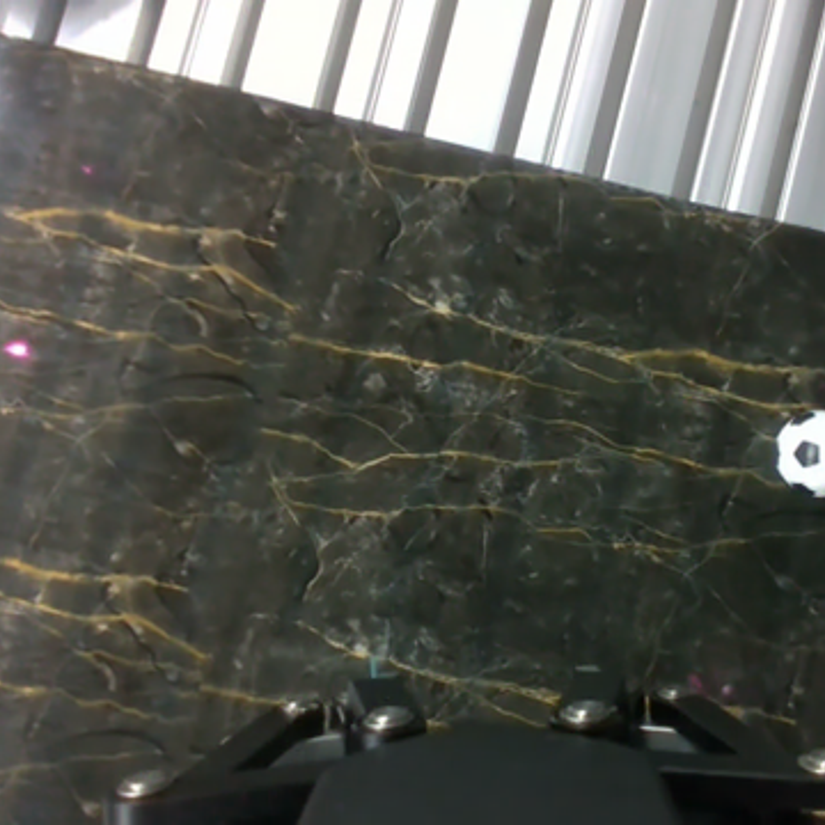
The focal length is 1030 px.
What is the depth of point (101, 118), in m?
0.433
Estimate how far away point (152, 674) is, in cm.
41.8
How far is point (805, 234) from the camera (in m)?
0.453
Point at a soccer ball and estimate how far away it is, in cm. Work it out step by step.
Pixel: (823, 445)
Edge pixels: (821, 411), (821, 496)
Size in the image = 496 − 411 = 85 px
Real size ≈ 3.4 cm
Depth = focal length × real size / size in the image = 1030 × 3.4 / 85 = 41.2 cm
